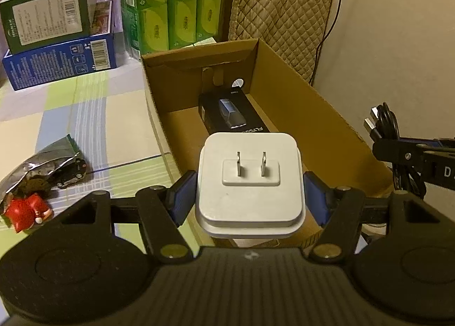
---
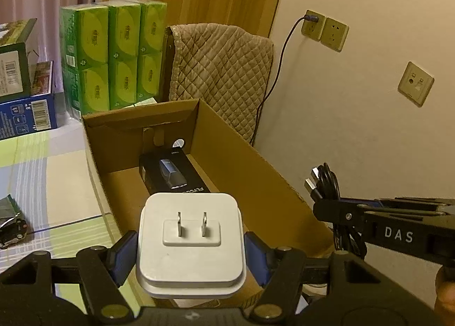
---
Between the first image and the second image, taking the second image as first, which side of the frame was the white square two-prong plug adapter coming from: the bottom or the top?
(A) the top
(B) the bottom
B
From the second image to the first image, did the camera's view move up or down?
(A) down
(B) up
A
